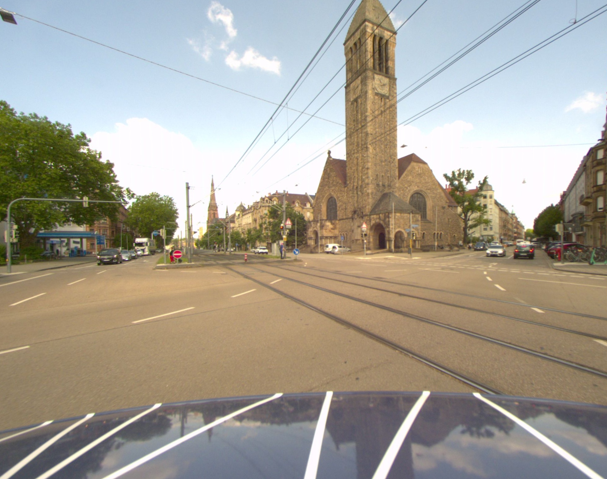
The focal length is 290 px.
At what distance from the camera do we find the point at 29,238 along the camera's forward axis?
145 ft

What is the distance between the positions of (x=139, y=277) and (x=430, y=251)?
44.5m

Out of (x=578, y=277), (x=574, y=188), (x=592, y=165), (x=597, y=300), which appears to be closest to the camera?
(x=597, y=300)

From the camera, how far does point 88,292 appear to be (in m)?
12.6

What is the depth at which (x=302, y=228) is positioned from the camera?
72282 mm

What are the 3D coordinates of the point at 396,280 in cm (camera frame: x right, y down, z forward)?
(463, 202, 1357)

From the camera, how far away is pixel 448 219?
204 ft

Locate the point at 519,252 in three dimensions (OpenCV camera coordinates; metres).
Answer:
(21.87, 1.33, 26.84)

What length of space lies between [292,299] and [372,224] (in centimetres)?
4241

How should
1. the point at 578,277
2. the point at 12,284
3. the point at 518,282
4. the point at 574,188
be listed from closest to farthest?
the point at 518,282, the point at 578,277, the point at 12,284, the point at 574,188

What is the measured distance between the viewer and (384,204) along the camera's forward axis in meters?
48.2

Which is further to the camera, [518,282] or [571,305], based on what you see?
[518,282]

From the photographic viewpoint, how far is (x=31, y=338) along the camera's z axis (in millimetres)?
6011

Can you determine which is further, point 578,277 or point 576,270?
point 576,270

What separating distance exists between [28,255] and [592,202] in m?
80.1

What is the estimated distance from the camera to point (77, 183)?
44.1 meters

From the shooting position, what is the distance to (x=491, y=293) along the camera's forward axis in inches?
379

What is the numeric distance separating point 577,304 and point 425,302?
14.6 feet

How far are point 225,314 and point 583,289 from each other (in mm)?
13538

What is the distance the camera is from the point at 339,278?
14598 mm

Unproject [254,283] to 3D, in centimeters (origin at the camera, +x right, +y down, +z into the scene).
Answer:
(-205, 192, 1266)

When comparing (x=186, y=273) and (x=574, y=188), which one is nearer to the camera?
(x=186, y=273)

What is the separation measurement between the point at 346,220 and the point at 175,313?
53702 mm
